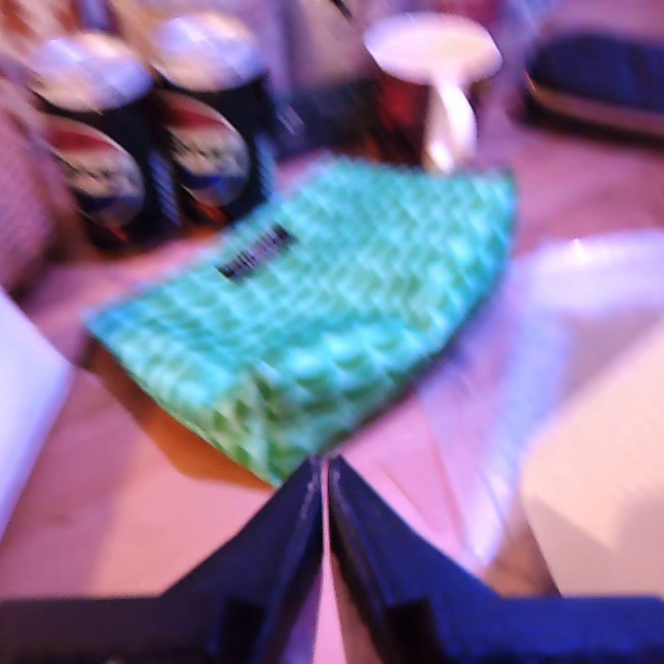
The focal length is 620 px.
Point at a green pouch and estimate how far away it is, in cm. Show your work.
Position in the image: (323, 318)
Edges: (168, 413), (504, 172)
Size in the image = sqrt((504 - 168)**2 + (413 - 172)**2) = 413 px
Physical size ~ 21.9 cm
Distance = focal length * physical size / size in the image = 620 * 21.9 / 413 = 32.9 cm
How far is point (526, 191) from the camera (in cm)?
43.2
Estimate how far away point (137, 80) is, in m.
0.341
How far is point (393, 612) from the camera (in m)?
0.070
